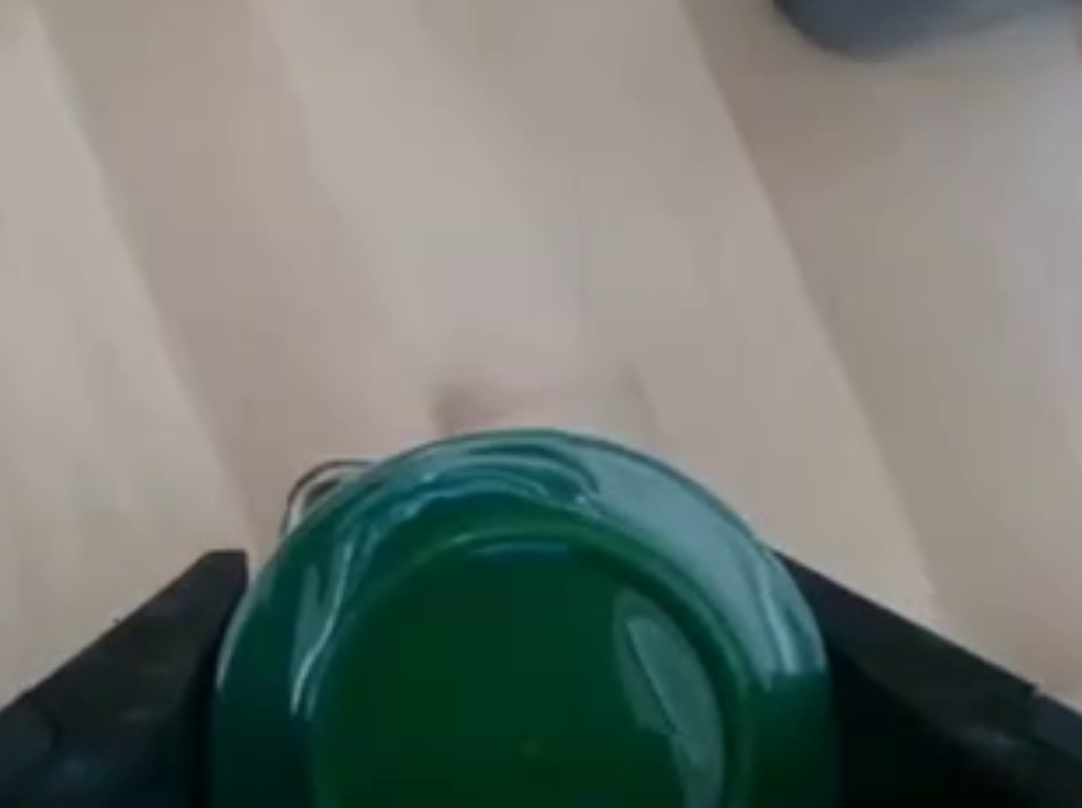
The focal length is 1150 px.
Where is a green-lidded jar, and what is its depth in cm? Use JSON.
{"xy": [526, 725], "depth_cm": 7.8}
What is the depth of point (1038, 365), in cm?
27.3
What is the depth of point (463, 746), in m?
0.078
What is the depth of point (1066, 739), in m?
0.068
